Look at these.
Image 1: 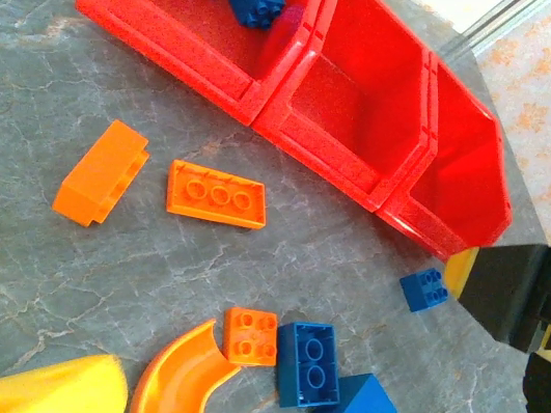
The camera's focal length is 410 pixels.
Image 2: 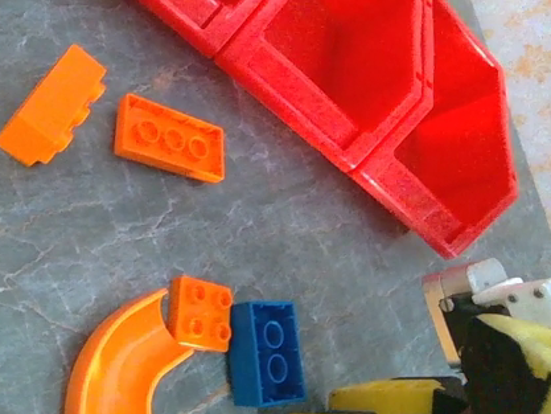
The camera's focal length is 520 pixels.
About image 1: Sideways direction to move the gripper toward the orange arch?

left

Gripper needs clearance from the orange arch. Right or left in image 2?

right

